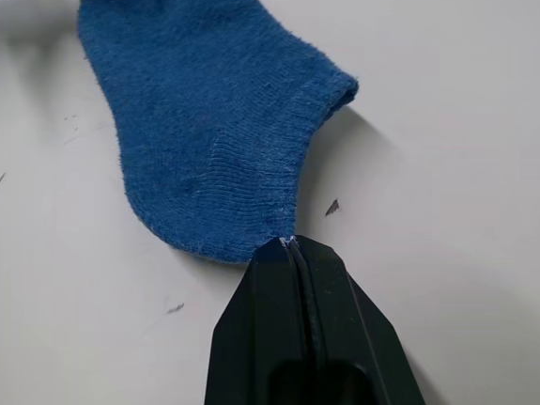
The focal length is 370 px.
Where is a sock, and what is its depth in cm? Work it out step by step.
Location: (220, 98)
Opposite edges: (119, 141), (344, 74)
Apparent span = √((344 − 119)² + (141 − 74)²) = 235 px
True span ≈ 8.7 cm
Depth = focal length × true span / apparent span = 370 × 8.7 / 235 = 13.7 cm
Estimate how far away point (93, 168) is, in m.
0.155
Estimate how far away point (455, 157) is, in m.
0.121
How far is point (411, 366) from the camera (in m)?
0.094
